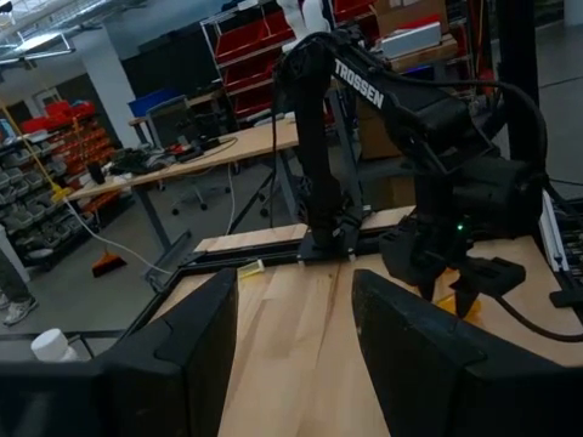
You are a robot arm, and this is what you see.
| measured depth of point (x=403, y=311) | 8.0 cm |
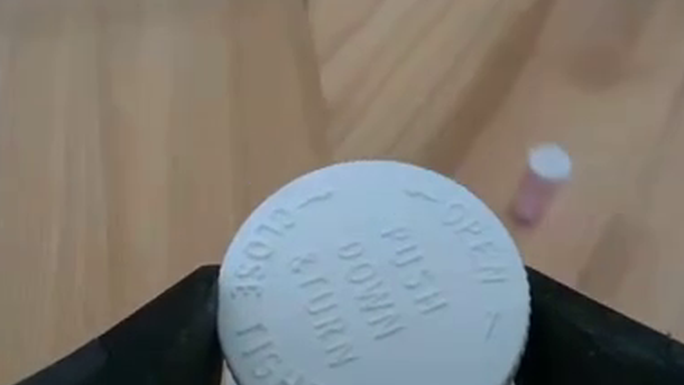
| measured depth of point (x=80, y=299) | 23.4 cm |
